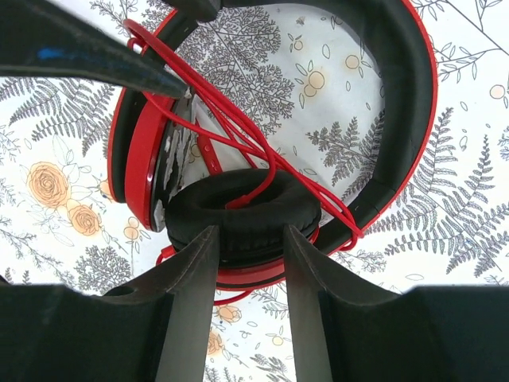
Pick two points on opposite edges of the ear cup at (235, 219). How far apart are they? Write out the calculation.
Actual span ≈ 8.5 cm
Edges: (168, 236), (317, 199)
Apparent span = √((317 − 168)² + (236 − 199)²) = 154 px
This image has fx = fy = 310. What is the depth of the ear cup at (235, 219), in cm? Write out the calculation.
Depth = focal length × actual span ÷ apparent span = 310 × 8.5 ÷ 154 = 17.1 cm
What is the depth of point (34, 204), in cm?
26.5
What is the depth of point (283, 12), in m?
0.194
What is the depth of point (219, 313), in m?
0.263
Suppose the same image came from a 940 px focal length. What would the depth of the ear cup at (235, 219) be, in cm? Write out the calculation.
Depth = focal length × actual span ÷ apparent span = 940 × 8.5 ÷ 154 = 51.9 cm
